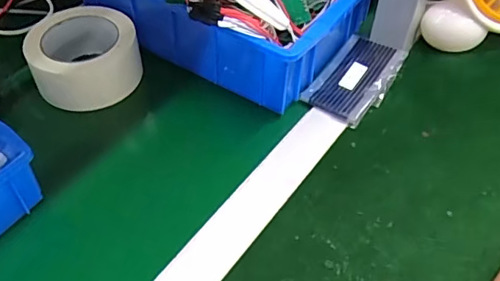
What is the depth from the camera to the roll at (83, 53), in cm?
52.3
